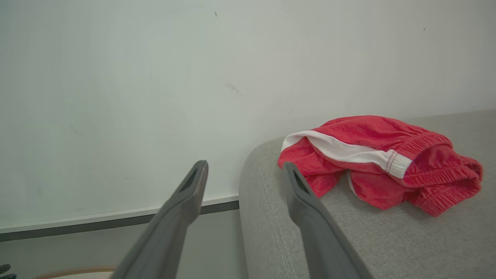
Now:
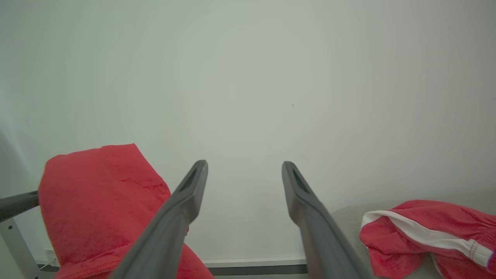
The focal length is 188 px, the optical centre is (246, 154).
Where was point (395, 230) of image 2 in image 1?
[313, 150]
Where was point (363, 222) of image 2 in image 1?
[283, 147]
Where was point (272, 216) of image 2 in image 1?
[198, 156]
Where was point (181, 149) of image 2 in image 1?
[61, 70]
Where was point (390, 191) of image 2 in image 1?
[317, 126]
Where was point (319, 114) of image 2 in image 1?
[248, 28]
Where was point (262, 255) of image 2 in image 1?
hidden
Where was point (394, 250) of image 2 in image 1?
[310, 171]
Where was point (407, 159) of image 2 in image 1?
[335, 92]
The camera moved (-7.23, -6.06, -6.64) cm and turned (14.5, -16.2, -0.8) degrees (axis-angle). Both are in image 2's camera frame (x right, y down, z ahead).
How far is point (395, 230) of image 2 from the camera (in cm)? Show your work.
In image 1: (313, 150)
Lens distortion: too large to triangulate
Estimated depth ≈ 28.7 cm
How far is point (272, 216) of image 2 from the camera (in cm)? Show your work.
In image 1: (198, 156)
Lens distortion: small
Corrected for the turn = (198, 156) rotated by (-14.5, 16.2, 0.8) degrees = (251, 204)
Disparity in x = 251 − 272 = -21 px
Pixels from centre = 251 − 246 = 5 px
Depth = (focal length × move right − pixels from centre × move ahead) / disparity = (188 × (-7.23) − 5 × (-6.64)) / (-21) = (-1359.24 − (-33.2)) / (-21) = -1326.04 / (-21) = 63.1 cm
